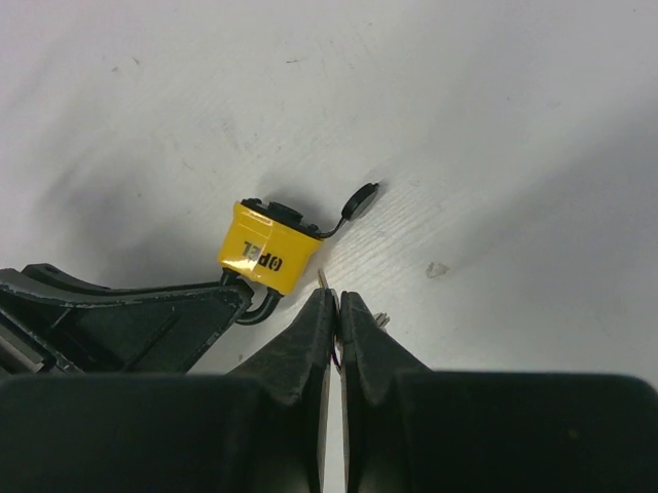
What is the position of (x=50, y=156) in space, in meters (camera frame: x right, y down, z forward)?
(-0.189, -0.061, 0.308)

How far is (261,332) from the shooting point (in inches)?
10.74

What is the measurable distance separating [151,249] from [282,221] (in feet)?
0.357

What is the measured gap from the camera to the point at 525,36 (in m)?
0.214

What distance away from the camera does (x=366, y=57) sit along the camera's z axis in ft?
0.783

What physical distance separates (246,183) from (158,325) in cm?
9.4

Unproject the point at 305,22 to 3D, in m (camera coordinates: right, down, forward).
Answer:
(-0.013, -0.125, 0.247)

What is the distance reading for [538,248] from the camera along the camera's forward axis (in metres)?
0.221

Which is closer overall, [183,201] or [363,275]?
[363,275]

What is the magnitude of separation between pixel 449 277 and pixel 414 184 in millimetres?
53

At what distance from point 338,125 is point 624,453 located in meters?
0.232

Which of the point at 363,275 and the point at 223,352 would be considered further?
the point at 223,352

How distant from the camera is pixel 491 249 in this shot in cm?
22.8

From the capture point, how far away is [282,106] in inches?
10.06

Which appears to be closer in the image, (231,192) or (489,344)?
(489,344)

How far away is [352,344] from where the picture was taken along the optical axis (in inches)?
3.93

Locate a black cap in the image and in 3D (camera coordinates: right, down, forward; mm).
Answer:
(361,198), at (17, -25, 237)

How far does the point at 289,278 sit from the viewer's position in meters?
0.236
